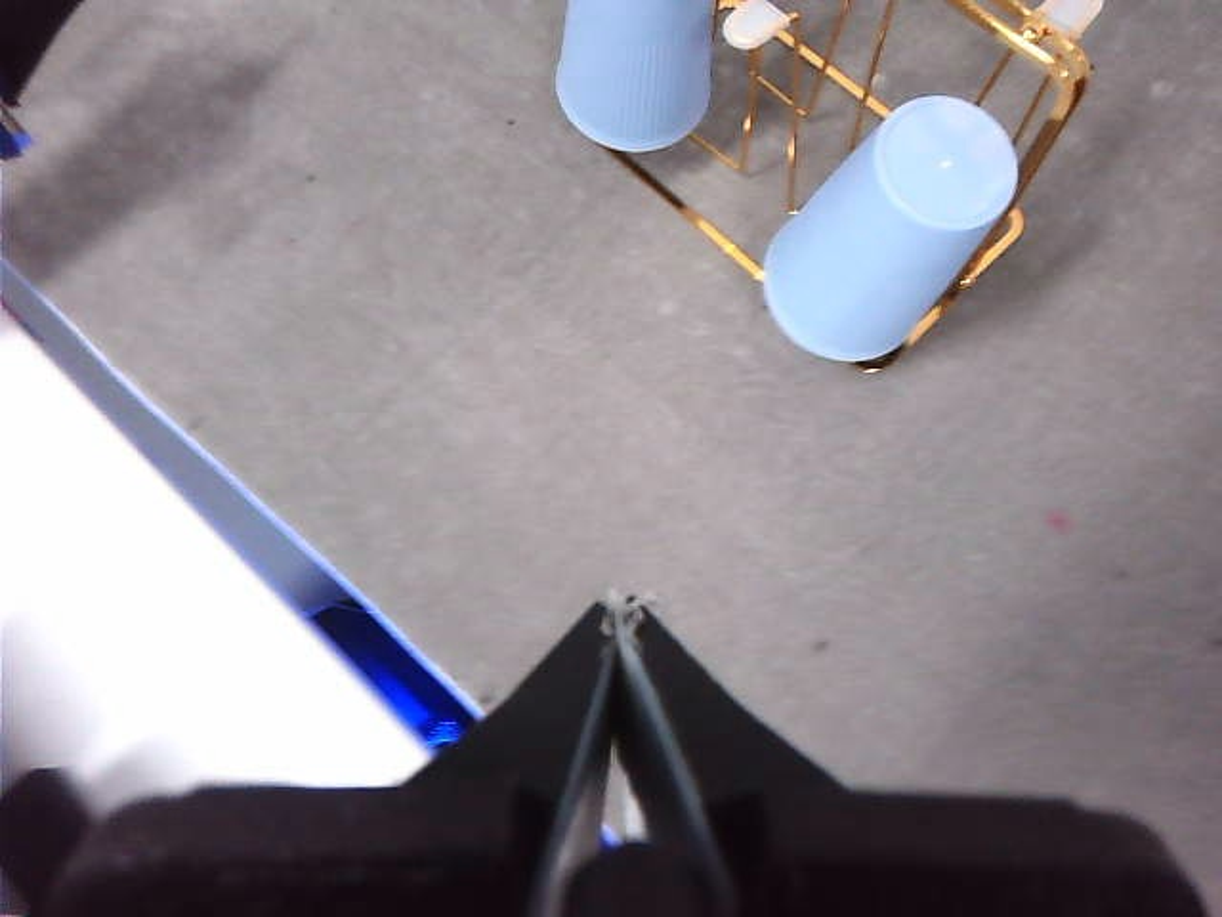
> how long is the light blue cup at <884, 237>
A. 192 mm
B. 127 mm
B
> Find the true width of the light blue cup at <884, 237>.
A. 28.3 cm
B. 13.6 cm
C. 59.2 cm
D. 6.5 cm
D
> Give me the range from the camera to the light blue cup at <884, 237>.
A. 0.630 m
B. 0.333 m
B
